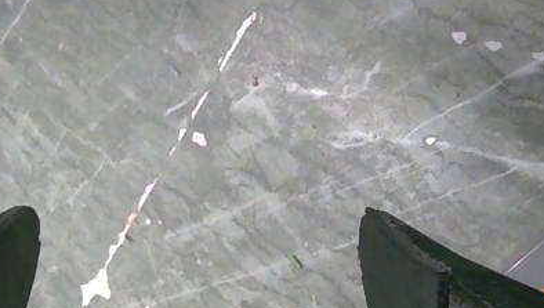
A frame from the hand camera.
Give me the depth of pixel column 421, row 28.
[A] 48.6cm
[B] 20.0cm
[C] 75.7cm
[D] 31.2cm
B
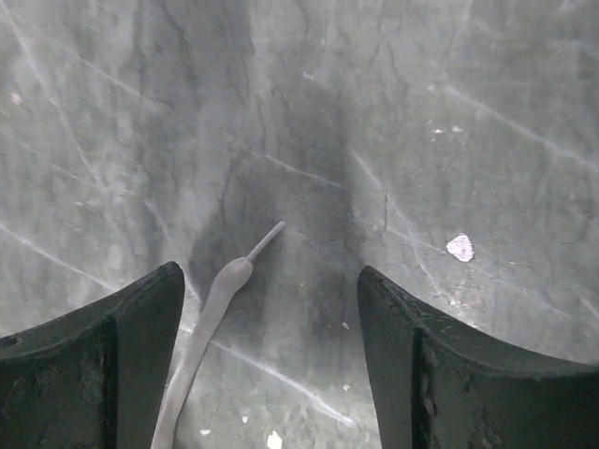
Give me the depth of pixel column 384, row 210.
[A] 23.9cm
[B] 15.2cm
B
